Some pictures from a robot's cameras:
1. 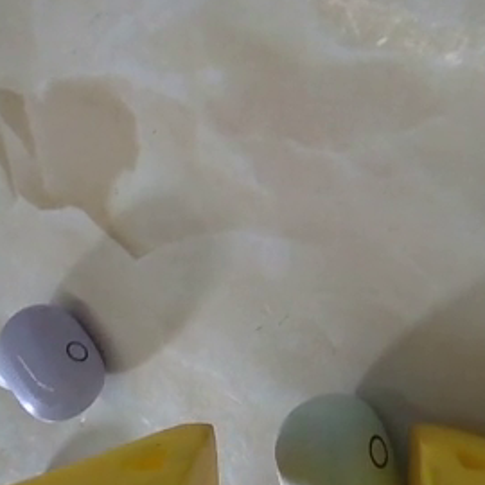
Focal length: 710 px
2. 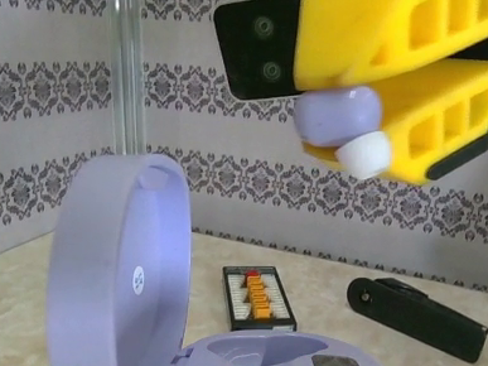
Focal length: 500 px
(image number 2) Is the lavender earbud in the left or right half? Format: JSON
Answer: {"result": "right"}
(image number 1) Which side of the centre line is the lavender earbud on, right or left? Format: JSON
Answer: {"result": "left"}
